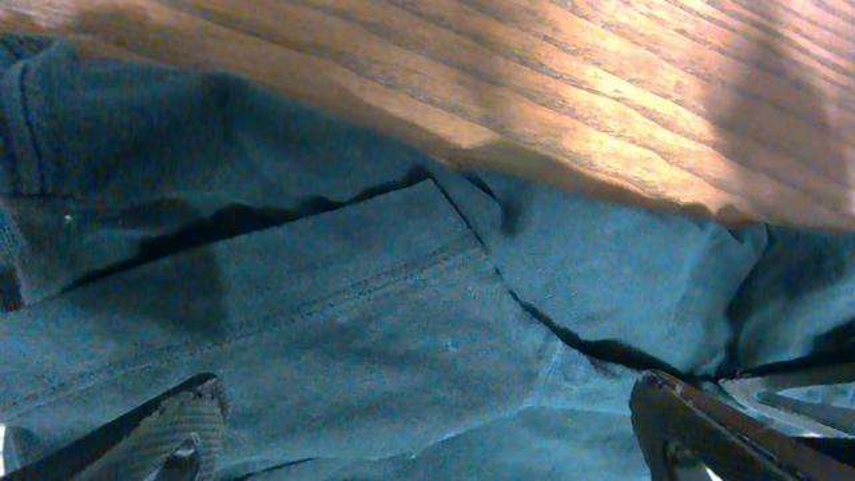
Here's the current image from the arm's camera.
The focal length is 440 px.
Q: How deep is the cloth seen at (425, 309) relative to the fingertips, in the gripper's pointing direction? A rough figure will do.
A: Approximately 45 mm.
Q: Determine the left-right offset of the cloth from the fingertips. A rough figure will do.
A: Left: 1 mm.
